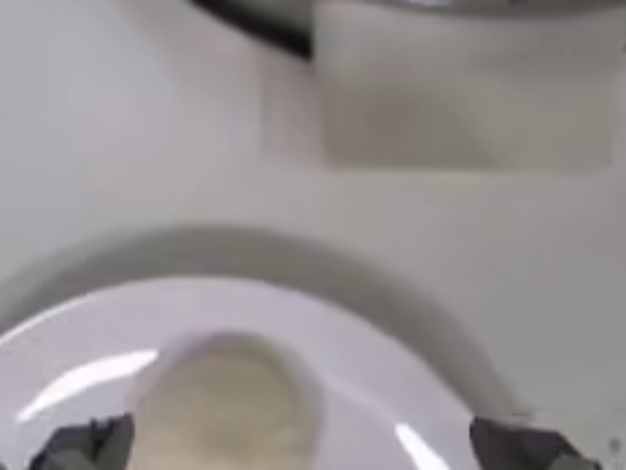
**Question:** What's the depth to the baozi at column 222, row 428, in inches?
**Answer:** 14.7 in

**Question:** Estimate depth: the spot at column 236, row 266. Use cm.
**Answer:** 42.8 cm

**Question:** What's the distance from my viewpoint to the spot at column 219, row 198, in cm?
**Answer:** 43.1 cm

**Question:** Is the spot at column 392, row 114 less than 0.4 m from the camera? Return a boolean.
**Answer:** True

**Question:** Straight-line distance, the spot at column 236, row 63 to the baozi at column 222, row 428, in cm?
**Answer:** 17.7 cm

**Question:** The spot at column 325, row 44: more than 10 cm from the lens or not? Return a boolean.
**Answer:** True

